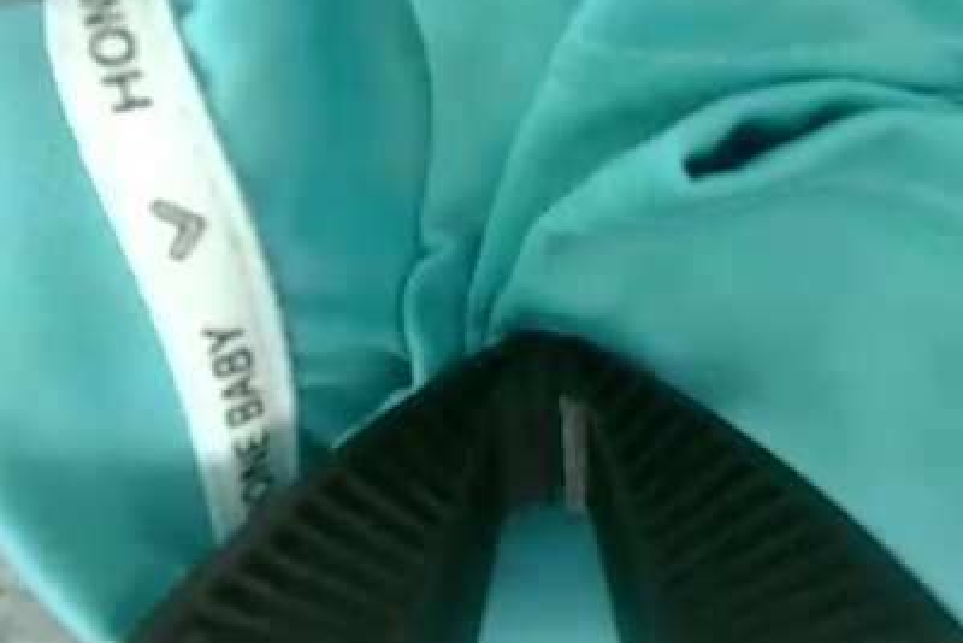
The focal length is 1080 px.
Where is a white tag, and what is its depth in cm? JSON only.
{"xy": [126, 83], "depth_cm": 9.7}
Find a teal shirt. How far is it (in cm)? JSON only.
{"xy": [860, 32], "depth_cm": 10.5}
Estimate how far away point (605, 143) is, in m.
0.109
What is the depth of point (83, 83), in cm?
9.7
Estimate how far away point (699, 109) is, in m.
0.108
